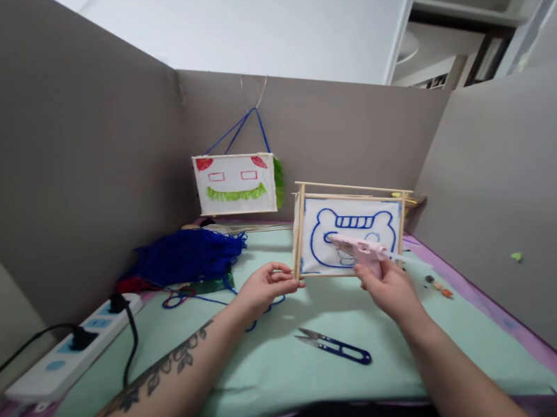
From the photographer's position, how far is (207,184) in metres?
0.56

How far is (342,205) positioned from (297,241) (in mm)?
122

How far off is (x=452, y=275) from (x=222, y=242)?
0.58 meters

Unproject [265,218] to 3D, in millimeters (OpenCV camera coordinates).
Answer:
(-46, 47, 837)

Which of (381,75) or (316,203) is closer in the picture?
(316,203)

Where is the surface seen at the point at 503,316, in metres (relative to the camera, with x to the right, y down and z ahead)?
(0.451, 0.290, 0.410)

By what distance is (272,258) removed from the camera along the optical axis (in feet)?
1.99

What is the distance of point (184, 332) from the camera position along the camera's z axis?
385mm

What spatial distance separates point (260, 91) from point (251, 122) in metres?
0.11

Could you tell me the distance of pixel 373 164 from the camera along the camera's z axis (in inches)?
35.59

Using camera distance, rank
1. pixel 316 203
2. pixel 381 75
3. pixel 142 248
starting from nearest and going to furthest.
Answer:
1. pixel 316 203
2. pixel 142 248
3. pixel 381 75

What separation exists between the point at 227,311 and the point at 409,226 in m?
0.68

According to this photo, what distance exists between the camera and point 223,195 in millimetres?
570

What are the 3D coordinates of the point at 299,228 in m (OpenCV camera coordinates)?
(0.038, 0.047, 0.399)

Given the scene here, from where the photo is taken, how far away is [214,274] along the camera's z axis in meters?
0.51

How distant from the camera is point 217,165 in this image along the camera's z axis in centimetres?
55.3

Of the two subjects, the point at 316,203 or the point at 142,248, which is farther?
the point at 142,248

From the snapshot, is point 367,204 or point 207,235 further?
point 207,235

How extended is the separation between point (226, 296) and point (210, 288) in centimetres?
4.3

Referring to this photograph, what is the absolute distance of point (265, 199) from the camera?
567 mm

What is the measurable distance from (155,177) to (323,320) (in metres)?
0.63

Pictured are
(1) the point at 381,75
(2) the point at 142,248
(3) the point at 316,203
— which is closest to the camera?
(3) the point at 316,203

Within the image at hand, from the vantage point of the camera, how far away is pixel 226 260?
0.52 metres
